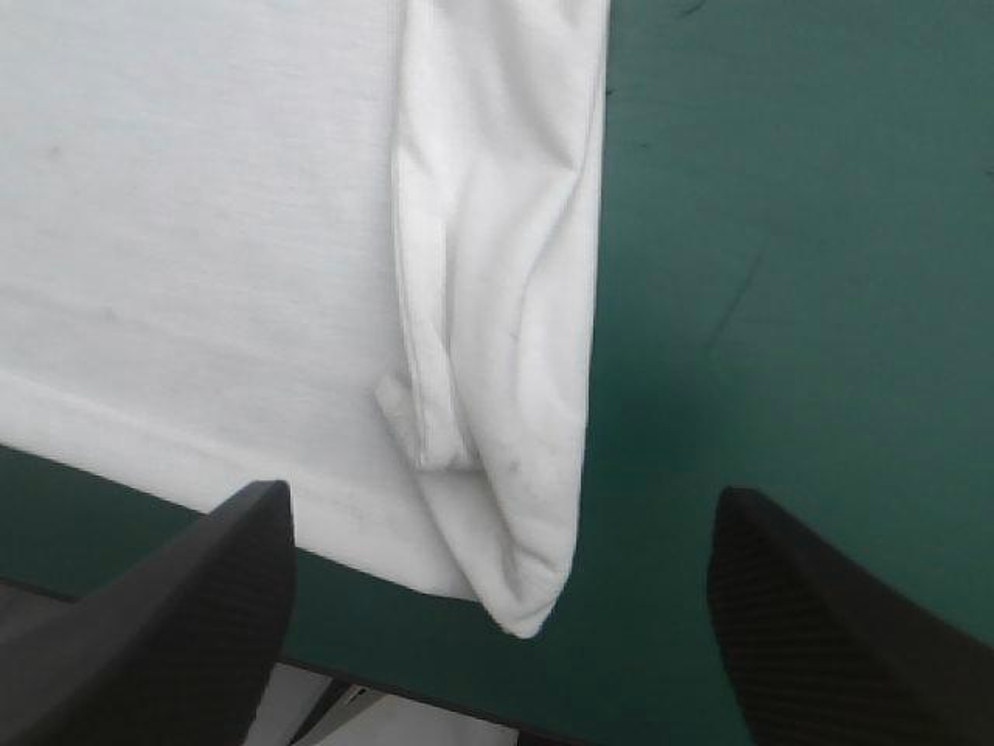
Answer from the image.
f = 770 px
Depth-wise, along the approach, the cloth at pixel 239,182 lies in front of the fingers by 12 centimeters.
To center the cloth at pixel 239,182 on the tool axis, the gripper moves 7 centimeters left and 4 centimeters up.
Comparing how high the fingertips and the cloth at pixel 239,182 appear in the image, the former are lower.
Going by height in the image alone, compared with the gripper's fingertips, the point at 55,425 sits higher.
